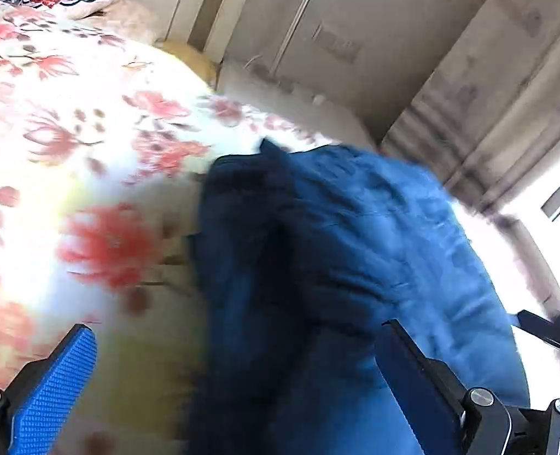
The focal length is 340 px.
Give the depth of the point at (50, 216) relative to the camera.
Roughly 7.4in.
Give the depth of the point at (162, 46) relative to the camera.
Roughly 34.5in.
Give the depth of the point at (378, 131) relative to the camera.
Roughly 52.1in.
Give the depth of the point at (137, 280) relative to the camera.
Roughly 8.5in.
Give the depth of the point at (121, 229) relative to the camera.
Roughly 9.2in.
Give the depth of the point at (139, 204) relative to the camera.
Roughly 10.2in.
